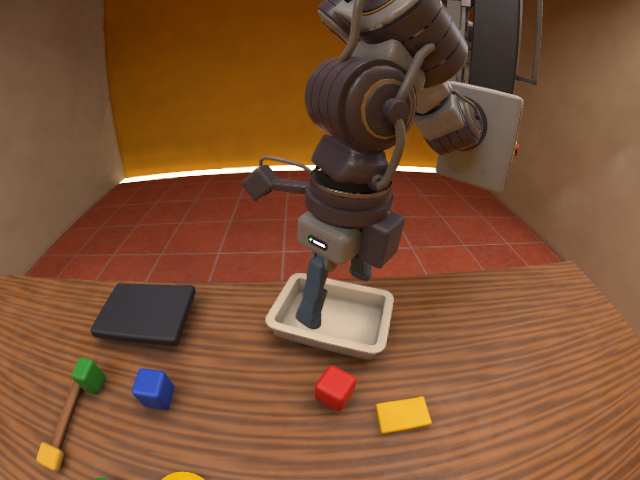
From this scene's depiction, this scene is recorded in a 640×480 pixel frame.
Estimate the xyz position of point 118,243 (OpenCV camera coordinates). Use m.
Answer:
(-1.829, 0.032, 2.194)

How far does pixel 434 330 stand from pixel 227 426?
1.417 ft

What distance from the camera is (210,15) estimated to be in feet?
8.560

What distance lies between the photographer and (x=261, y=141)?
3.601m

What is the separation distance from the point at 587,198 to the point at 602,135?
0.568 meters

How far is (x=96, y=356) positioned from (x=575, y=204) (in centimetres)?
315.9

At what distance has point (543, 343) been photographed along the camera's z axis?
0.484 metres

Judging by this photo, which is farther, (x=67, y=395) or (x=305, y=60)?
(x=305, y=60)

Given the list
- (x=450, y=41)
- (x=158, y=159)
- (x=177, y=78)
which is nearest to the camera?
(x=450, y=41)

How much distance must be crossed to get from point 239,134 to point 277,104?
63.4 cm

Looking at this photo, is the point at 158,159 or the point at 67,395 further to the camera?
the point at 158,159

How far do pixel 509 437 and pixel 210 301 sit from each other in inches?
25.79

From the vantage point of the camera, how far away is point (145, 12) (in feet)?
7.923

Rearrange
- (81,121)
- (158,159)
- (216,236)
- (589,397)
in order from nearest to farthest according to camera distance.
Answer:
(589,397), (216,236), (81,121), (158,159)

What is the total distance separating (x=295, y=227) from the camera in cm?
244.6

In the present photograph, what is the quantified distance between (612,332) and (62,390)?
4.278 ft

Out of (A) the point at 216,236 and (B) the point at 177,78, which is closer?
(A) the point at 216,236

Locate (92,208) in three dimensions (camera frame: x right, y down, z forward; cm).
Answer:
(-282.8, -39.2, 281.6)

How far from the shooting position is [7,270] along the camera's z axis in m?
1.481

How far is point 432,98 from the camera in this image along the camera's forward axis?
38.4cm

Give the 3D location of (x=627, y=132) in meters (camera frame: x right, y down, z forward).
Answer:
(2.326, -0.813, 1.182)

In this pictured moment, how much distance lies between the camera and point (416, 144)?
3751 millimetres

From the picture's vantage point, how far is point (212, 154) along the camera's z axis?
142.89 inches
